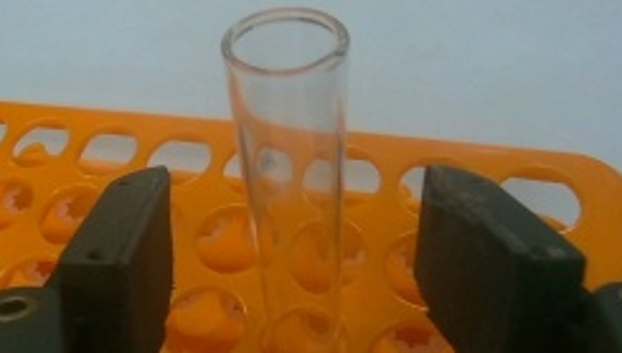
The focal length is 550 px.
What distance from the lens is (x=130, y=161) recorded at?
0.493 feet

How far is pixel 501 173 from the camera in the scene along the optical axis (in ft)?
0.453

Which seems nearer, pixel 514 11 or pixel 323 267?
pixel 323 267

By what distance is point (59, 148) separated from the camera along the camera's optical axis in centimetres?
15.9

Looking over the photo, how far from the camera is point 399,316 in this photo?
0.375ft

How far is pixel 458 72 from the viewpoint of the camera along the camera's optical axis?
0.761ft

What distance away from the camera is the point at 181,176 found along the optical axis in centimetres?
14.9

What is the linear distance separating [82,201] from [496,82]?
0.532 feet

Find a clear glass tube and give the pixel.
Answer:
[290, 184]

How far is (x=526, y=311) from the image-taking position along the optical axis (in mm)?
73

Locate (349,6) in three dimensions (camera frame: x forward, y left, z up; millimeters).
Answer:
(268, -17, 79)

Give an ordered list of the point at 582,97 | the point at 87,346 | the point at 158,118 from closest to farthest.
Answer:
the point at 87,346, the point at 158,118, the point at 582,97

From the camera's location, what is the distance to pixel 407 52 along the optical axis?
243 mm

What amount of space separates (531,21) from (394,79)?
2.60 inches

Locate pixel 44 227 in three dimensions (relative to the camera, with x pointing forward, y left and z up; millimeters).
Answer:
(138, 70, -13)

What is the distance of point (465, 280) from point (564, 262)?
0.052 feet

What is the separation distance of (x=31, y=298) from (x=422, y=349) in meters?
0.075
